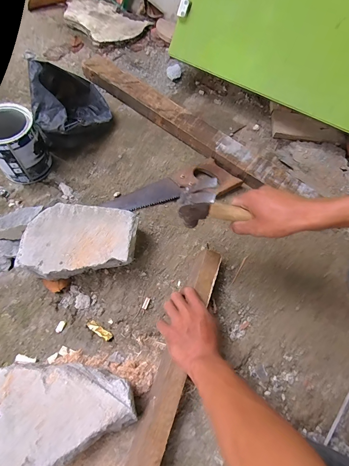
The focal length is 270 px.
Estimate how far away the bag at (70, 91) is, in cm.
64.7
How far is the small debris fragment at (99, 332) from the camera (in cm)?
50.5
